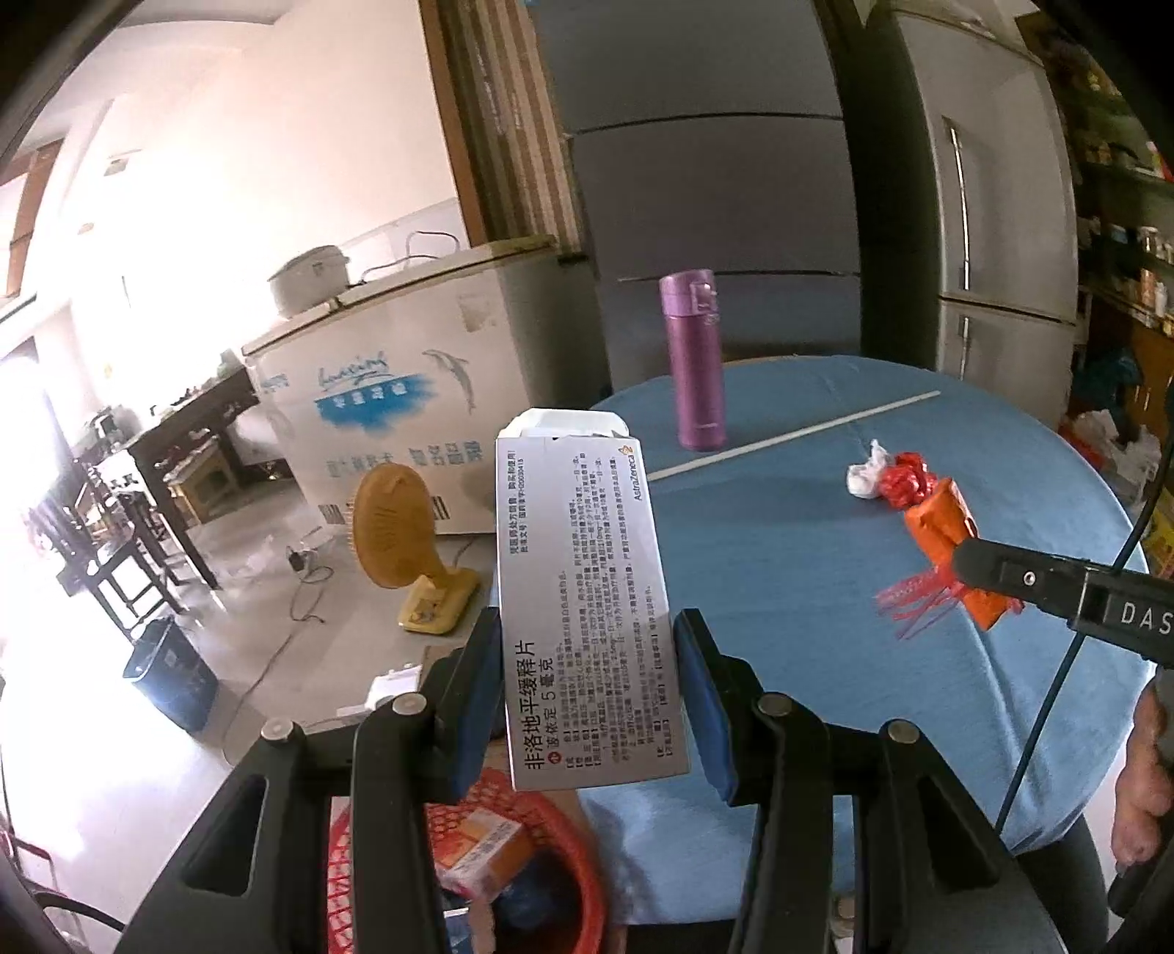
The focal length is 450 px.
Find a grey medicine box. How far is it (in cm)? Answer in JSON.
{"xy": [584, 610], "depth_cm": 11.1}
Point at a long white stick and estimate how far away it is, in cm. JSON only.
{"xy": [792, 436], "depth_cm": 55.4}
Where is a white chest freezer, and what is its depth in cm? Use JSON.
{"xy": [397, 412], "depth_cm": 123.3}
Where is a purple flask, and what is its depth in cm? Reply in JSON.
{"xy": [694, 360], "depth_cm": 49.4}
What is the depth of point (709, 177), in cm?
68.3
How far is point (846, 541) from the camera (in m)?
0.38
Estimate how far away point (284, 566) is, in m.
1.64
